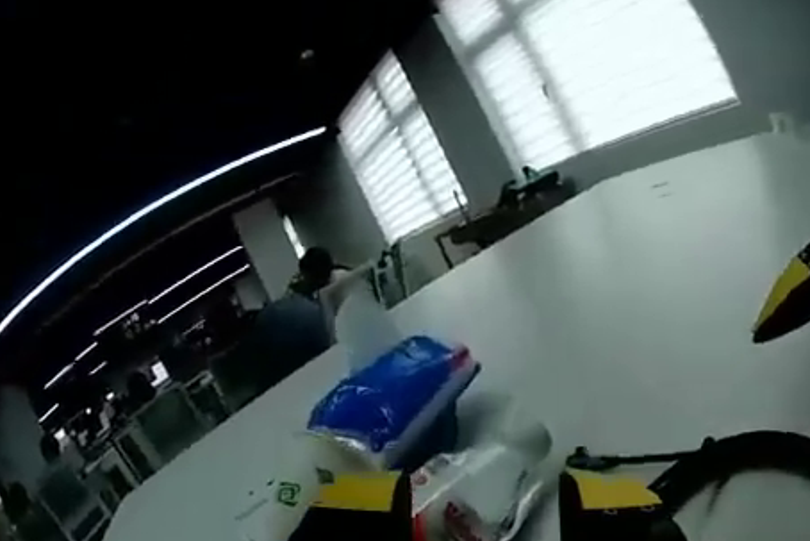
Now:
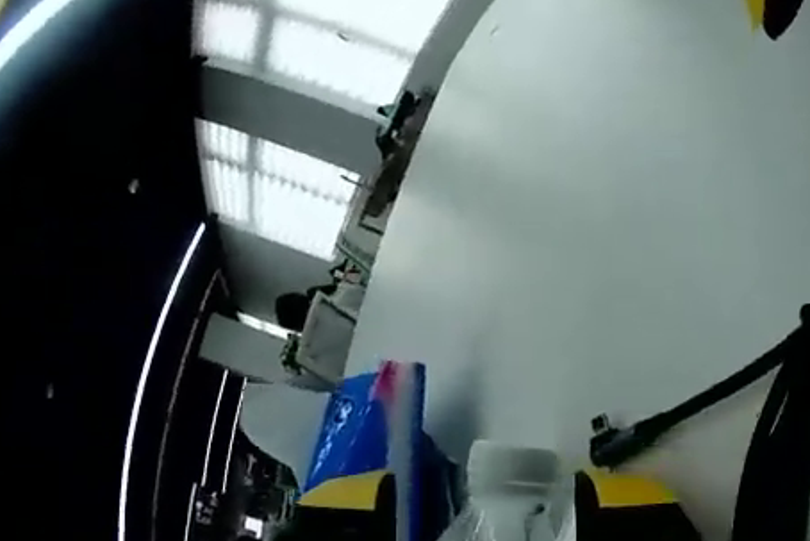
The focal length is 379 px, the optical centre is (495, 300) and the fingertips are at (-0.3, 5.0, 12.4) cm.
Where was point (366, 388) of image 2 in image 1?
[439, 350]
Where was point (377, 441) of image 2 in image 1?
[432, 383]
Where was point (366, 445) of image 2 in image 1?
[423, 379]
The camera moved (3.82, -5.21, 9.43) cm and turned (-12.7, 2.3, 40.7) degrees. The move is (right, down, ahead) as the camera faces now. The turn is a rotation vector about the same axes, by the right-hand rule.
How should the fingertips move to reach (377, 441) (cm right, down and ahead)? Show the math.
In image 1: (432, 383)
Lens distortion: too large to triangulate
Estimated depth ≈ 18.7 cm
Right of the camera ≈ -6.3 cm
Down from the camera ≈ 7.6 cm
Offset = (right, down, depth) − fingertips = (-6.3, 7.6, 18.7) − (-0.3, 5.0, 12.4) = (-6.0, 2.6, 6.3) cm
Between the fingers? no
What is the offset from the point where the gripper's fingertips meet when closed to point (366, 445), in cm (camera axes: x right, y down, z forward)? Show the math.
In image 1: (423, 379)
Lens distortion: too large to triangulate
Estimated depth ≈ 18.5 cm
Right of the camera ≈ -6.9 cm
Down from the camera ≈ 7.8 cm
Offset = (right, down, depth) − fingertips = (-6.9, 7.8, 18.5) − (-0.3, 5.0, 12.4) = (-6.6, 2.8, 6.1) cm
Between the fingers? no
